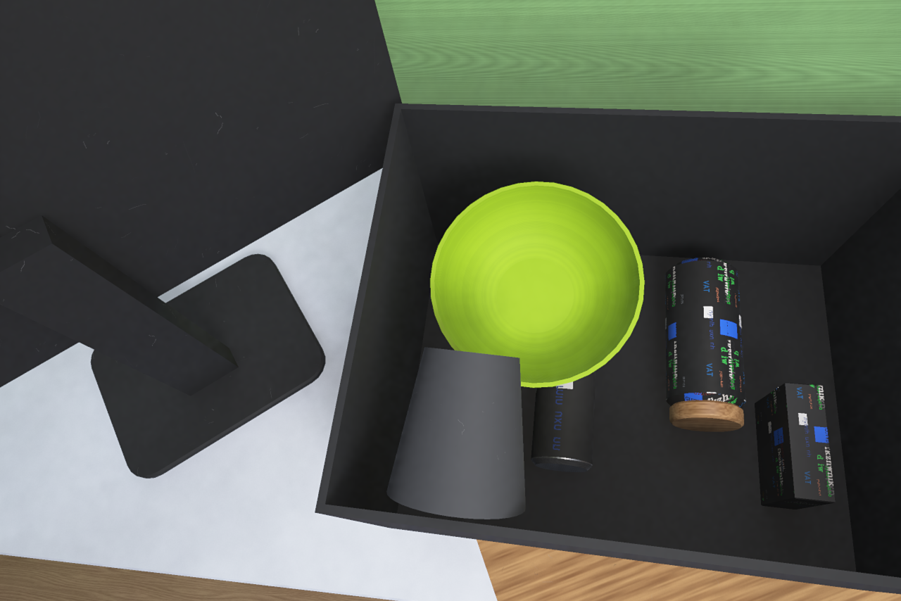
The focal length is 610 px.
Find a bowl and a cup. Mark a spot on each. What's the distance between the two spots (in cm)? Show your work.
Bowl: pixel (538, 281), depth: about 47.3 cm
Cup: pixel (462, 438), depth: about 34.7 cm
Gap across the image: about 11.2 cm
Depth gap = 47.3 - 34.7 = 12.6 cm
Total distance = sqrt(gap across the image^2 + depth gap^2) = sqrt(11.2^2 + 12.6^2) = 16.9 cm
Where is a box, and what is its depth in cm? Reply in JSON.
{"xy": [793, 447], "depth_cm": 47.4}
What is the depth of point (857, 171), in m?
0.465
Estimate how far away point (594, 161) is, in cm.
49.4
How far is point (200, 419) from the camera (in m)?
0.606
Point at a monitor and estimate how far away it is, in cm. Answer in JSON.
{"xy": [174, 191], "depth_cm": 43.1}
